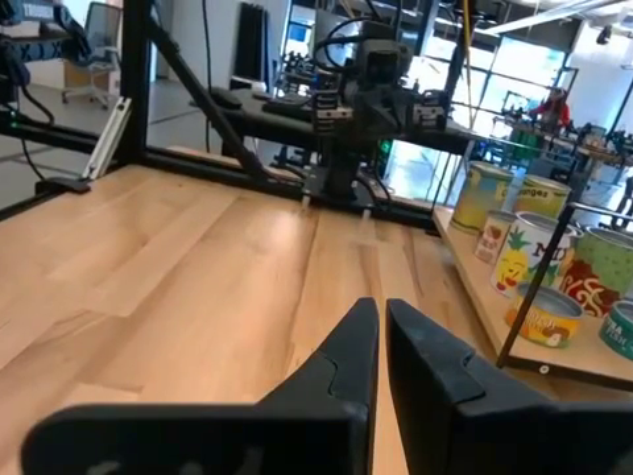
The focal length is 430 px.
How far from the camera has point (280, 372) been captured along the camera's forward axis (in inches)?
13.66

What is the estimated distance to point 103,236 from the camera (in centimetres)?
49.6

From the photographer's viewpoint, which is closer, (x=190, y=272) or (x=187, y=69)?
(x=190, y=272)

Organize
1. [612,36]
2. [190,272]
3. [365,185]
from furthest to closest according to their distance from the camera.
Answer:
[612,36]
[365,185]
[190,272]

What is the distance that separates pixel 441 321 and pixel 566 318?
0.137 m

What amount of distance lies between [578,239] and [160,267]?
451 mm

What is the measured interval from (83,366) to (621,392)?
444 millimetres

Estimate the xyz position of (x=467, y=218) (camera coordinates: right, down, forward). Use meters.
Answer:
(0.224, -0.028, 0.623)

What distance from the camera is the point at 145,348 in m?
0.344

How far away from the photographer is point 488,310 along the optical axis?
42.3 cm

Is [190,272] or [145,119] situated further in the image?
[145,119]

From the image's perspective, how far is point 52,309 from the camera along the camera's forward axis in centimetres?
36.4

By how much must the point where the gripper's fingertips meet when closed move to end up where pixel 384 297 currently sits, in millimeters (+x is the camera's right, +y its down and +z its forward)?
(63, 51, 390)

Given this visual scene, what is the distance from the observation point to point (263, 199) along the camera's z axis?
2.356ft

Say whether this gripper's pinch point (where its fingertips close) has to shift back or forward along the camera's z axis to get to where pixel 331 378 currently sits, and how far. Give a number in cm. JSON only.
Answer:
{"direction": "back", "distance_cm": 4.3}

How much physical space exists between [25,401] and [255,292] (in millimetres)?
215

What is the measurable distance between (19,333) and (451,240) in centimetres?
49.0

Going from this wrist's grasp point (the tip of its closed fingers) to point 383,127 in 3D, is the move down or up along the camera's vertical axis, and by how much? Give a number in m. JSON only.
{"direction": "up", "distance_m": 0.159}

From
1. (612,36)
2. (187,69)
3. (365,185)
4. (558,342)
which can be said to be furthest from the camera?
(612,36)

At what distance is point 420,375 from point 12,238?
0.503m

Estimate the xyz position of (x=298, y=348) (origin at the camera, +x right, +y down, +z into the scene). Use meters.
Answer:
(-0.015, 0.098, 0.380)

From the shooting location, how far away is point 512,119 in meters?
3.991

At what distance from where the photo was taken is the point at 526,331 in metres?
0.377

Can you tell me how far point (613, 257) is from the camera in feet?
1.402

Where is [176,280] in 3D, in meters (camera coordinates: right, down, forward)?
(-0.141, 0.043, 0.444)

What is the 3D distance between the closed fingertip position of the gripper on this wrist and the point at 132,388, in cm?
25.8

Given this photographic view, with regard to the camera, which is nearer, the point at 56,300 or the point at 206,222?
the point at 56,300
